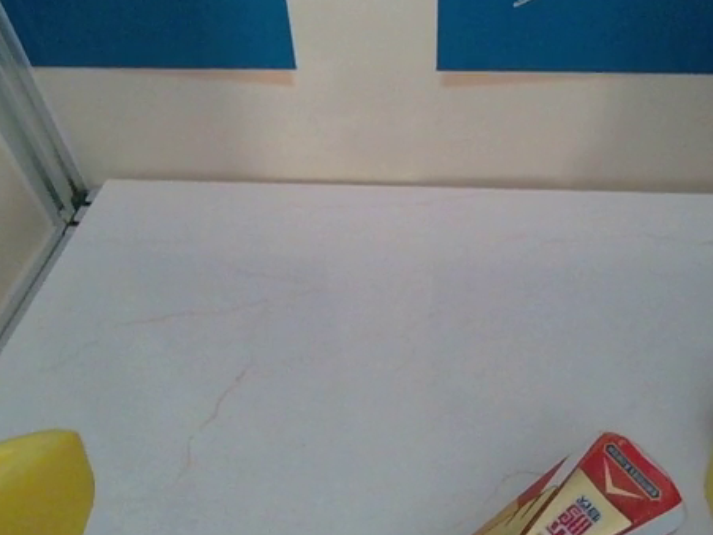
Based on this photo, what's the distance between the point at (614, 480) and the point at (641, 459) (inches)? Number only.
0.8
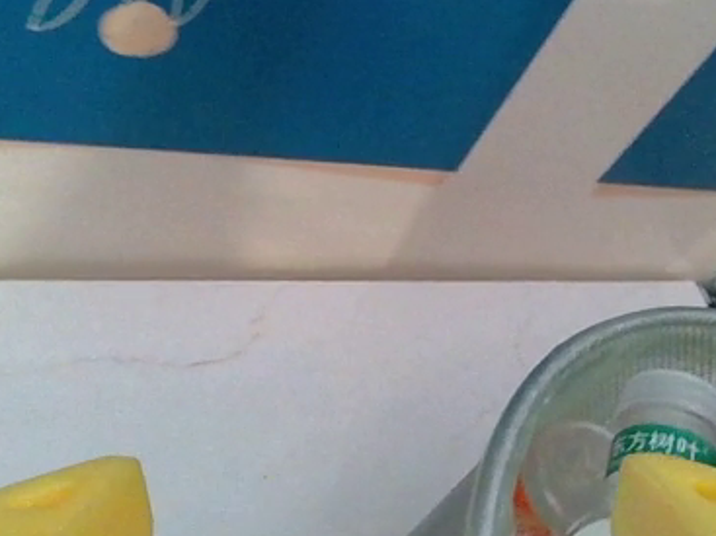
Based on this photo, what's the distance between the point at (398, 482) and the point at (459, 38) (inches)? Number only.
11.6
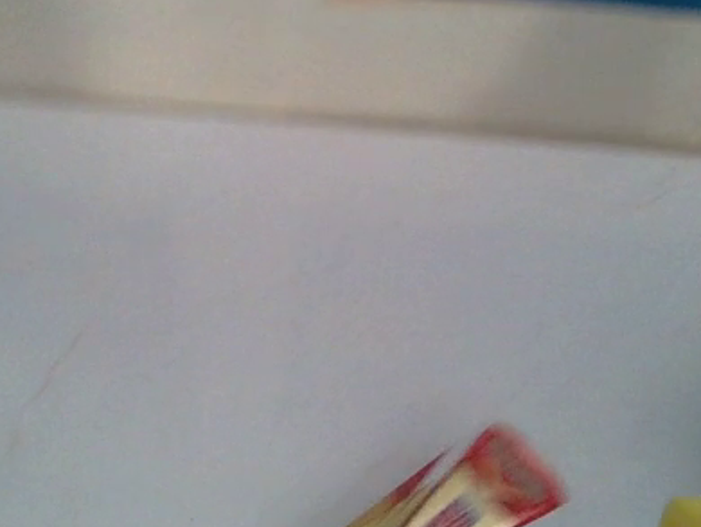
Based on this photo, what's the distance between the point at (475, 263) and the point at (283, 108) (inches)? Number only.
8.2
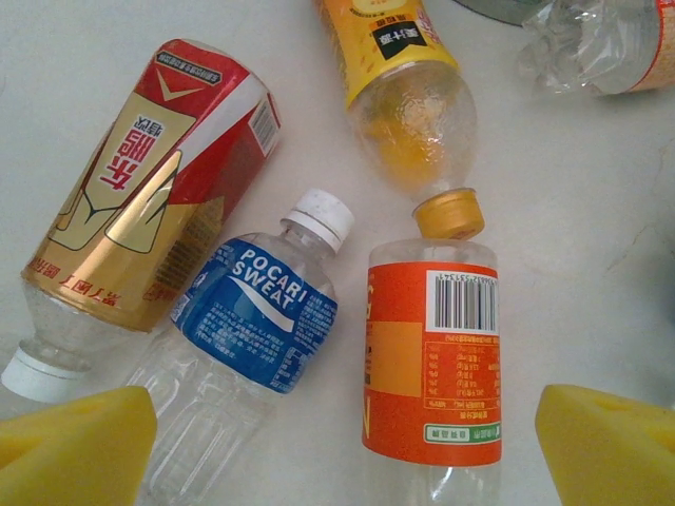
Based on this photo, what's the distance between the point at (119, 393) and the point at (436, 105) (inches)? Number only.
6.8
